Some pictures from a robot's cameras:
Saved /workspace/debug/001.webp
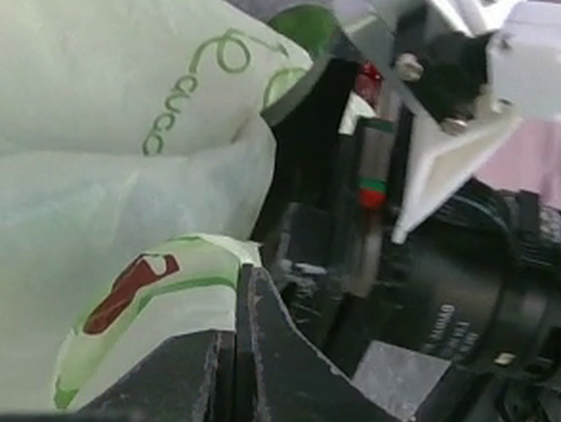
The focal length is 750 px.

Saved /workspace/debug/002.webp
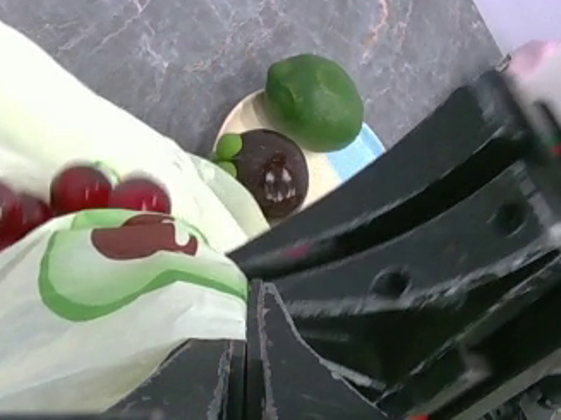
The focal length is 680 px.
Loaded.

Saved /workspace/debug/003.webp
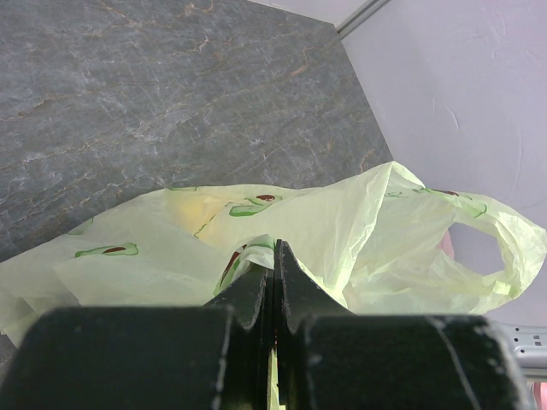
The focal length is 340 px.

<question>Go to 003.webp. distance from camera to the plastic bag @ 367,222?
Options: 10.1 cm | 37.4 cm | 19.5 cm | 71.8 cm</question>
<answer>19.5 cm</answer>
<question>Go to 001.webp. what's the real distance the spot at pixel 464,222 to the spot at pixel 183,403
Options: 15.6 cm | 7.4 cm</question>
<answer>15.6 cm</answer>
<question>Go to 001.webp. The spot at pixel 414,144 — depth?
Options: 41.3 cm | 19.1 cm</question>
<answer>19.1 cm</answer>
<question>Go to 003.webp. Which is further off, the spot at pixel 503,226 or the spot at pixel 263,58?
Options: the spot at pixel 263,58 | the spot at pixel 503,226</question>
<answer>the spot at pixel 263,58</answer>
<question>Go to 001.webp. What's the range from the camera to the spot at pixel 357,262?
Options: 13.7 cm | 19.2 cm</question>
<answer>19.2 cm</answer>
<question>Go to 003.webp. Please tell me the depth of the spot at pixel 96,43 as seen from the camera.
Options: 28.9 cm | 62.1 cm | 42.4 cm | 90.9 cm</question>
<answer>42.4 cm</answer>
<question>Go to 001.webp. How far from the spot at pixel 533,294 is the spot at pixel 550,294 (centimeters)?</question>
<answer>0.5 cm</answer>
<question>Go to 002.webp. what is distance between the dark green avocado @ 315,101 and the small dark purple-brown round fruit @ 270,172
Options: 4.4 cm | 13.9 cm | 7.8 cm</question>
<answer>7.8 cm</answer>
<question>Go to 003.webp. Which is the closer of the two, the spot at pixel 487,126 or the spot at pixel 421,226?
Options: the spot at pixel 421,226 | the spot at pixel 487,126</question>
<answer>the spot at pixel 421,226</answer>
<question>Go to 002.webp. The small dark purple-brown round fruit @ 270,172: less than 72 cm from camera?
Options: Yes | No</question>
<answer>Yes</answer>
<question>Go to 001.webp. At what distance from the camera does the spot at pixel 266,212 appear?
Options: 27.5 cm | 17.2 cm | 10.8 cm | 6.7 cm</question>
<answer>27.5 cm</answer>
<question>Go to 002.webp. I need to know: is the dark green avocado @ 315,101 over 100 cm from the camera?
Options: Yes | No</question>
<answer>No</answer>
